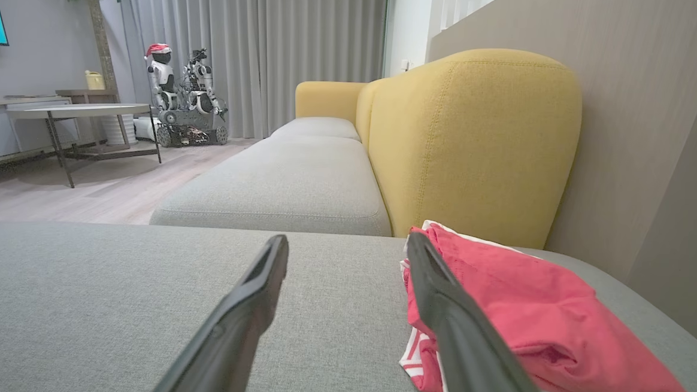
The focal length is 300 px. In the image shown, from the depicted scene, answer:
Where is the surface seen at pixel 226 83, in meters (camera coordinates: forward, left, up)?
(3.583, 1.449, 1.335)

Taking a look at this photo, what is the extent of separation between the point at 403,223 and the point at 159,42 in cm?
397.7

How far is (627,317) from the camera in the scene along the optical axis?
0.33 m

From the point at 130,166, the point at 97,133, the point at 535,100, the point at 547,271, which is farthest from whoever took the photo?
the point at 97,133

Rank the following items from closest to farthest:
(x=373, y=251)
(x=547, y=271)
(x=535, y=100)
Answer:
(x=547, y=271), (x=373, y=251), (x=535, y=100)

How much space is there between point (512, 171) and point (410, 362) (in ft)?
1.48

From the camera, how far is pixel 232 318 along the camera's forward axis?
0.07m

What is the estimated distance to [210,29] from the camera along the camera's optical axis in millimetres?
3400

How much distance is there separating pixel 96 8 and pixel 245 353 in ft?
13.09

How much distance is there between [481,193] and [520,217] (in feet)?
0.34

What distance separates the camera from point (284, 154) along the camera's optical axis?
3.493ft

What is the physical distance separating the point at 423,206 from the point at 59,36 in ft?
11.56

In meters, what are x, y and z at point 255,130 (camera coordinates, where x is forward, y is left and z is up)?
(3.775, 1.173, 0.818)

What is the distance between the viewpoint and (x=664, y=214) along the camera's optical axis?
42.7 centimetres

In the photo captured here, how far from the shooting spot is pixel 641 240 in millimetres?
450

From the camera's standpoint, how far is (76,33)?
8.685 feet

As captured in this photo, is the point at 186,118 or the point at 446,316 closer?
the point at 446,316

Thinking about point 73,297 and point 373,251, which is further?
point 373,251

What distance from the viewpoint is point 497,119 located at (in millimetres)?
530

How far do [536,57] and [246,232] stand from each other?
593mm

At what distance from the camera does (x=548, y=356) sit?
0.606ft

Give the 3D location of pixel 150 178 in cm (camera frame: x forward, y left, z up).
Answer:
(200.5, 135.9, 12.4)

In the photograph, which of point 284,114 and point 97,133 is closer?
point 97,133
